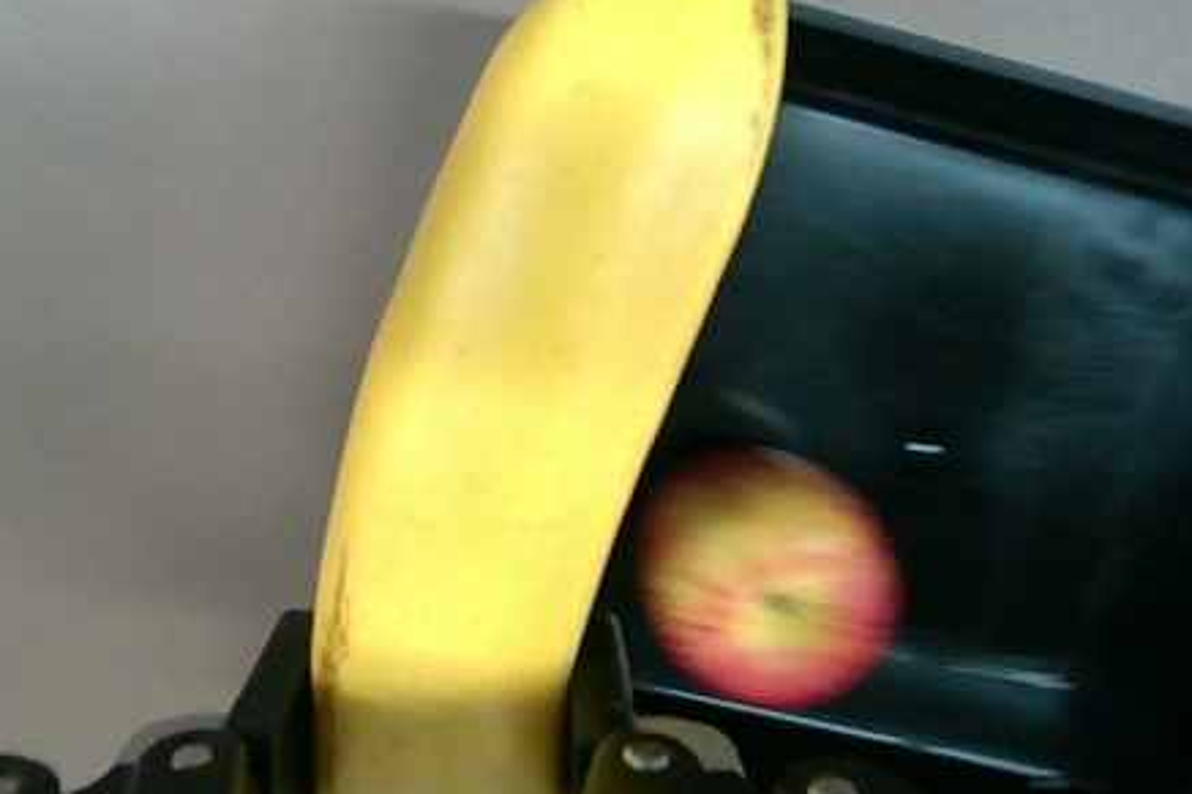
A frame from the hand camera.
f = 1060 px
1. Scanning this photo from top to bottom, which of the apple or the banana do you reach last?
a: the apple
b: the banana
a
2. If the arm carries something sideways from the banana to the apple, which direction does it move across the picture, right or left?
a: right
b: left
a
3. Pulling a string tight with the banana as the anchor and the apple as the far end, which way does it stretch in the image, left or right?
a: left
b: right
b
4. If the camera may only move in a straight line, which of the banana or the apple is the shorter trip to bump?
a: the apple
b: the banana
b
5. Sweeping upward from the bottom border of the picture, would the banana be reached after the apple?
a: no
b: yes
b
